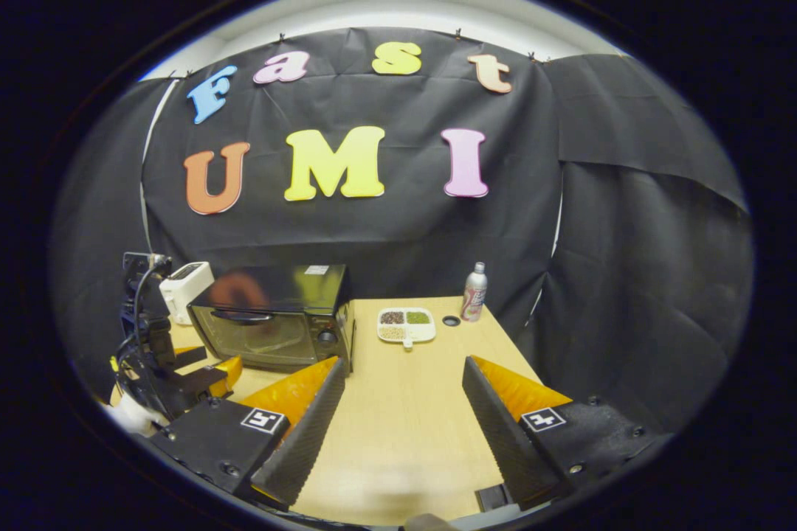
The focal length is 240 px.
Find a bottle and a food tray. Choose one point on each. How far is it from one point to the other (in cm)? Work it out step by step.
Bottle: at (474, 290), depth ≈ 63.1 cm
Food tray: at (406, 332), depth ≈ 60.1 cm
Gap across the image ≈ 22.8 cm
Depth gap = 63.1 - 60.1 = 3.0 cm
Total distance = sqrt(gap across the image^2 + depth gap^2) = sqrt(22.8^2 + 3.0^2) = 23.0 cm
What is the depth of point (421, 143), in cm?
68.6
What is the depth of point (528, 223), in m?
0.81
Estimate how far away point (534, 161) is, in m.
0.71
